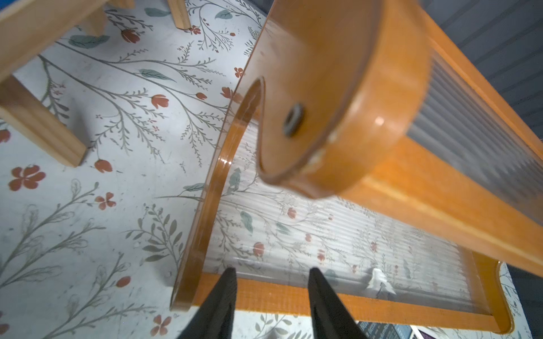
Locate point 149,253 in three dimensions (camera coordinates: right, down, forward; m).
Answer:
(-0.092, 0.060, 0.144)

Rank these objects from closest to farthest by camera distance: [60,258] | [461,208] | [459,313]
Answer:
[461,208]
[60,258]
[459,313]

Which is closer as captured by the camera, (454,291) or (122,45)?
(122,45)

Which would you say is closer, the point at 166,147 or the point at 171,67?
the point at 166,147

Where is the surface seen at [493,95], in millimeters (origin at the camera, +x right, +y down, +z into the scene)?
(180, -56, 154)

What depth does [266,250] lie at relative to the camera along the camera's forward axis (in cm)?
18.6

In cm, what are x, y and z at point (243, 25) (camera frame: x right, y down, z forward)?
(-4.1, -20.3, 28.6)

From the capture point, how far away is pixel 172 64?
0.206 m

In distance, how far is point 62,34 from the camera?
9.3cm

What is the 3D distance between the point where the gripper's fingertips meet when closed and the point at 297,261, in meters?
0.114

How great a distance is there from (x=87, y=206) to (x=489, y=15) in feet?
1.901

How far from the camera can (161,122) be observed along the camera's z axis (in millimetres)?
180

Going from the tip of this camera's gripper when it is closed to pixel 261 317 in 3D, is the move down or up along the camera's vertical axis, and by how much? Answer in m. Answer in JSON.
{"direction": "down", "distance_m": 0.070}

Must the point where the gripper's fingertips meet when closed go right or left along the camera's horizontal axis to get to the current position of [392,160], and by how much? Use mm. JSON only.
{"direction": "right", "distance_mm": 27}

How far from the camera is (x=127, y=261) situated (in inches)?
5.37

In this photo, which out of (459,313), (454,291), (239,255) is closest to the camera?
(239,255)

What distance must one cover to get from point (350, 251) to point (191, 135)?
0.732 feet

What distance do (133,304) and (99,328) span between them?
0.061 ft

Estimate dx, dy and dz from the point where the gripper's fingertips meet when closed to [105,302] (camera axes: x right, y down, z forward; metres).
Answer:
(-0.109, 0.031, 0.029)

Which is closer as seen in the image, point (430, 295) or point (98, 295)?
point (98, 295)

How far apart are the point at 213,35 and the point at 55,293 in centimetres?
27.5

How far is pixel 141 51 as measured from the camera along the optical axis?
194mm

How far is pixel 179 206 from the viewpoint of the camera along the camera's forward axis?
0.164 m

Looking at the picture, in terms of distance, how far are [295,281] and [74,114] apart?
0.235m

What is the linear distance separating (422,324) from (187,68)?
0.388m

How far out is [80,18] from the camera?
99 millimetres

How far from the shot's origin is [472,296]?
1.059 ft
